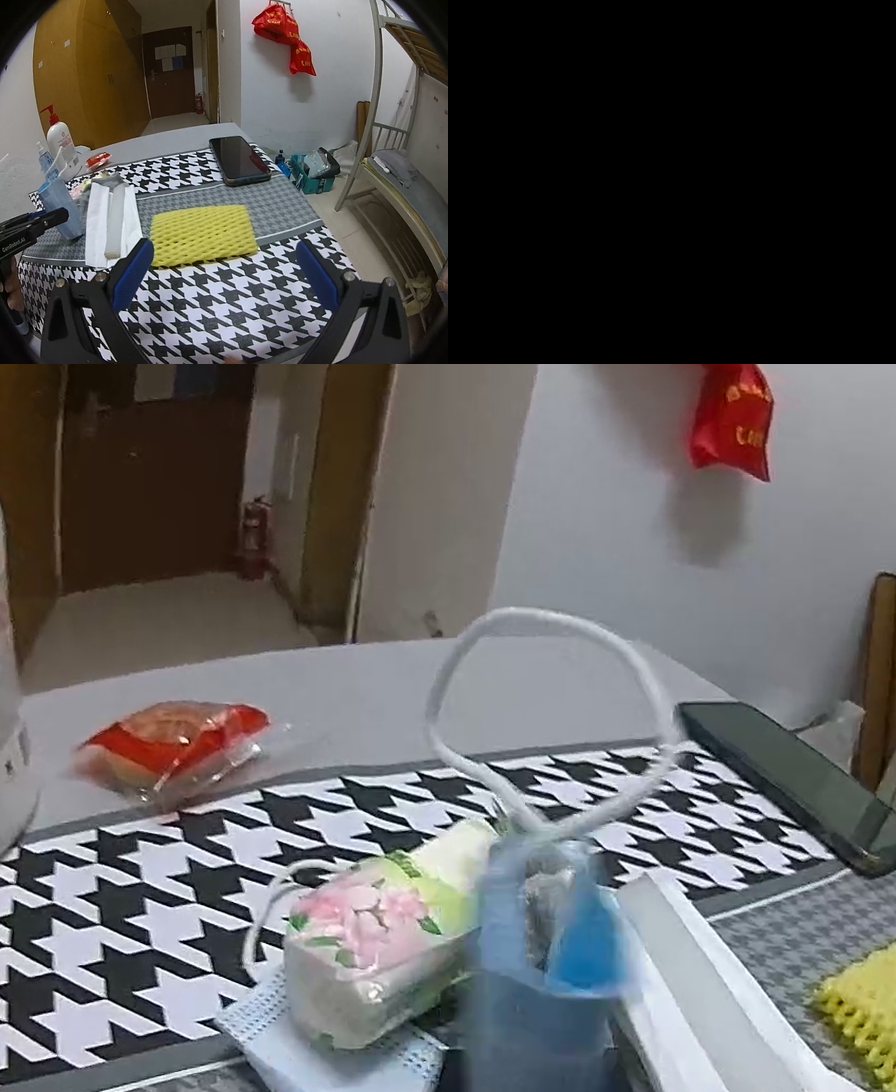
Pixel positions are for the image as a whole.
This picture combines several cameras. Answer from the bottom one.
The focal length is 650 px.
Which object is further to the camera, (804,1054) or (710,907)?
(710,907)

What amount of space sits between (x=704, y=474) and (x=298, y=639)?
5.701 ft

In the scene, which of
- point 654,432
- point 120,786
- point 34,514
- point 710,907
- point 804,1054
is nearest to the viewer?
point 804,1054

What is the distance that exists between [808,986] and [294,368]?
3517 mm

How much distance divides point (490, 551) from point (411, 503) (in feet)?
1.521

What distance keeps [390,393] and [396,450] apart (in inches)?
8.89

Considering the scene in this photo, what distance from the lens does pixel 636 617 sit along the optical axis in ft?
4.854

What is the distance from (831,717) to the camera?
5.932 ft

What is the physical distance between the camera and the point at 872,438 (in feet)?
4.822

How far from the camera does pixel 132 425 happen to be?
2.941 m

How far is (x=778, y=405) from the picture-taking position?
4.321 ft

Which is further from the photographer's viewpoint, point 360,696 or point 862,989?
point 360,696

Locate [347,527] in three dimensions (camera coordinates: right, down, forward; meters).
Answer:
(-0.419, -0.830, 2.568)

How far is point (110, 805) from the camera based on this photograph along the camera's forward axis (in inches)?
9.99

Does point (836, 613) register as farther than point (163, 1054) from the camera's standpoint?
Yes

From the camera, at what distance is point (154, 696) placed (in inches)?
13.61

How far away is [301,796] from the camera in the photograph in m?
0.271

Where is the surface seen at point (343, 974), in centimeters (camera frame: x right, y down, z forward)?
(-2.5, 5.5, 13.9)

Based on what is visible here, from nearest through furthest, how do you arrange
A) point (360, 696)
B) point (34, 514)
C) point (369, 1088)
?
point (369, 1088) < point (360, 696) < point (34, 514)

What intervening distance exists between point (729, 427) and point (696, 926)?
135.2cm

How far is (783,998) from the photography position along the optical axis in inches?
7.58

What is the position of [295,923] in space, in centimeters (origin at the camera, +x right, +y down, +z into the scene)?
(-3.8, 4.6, 15.0)

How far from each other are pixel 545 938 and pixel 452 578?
4.747 feet
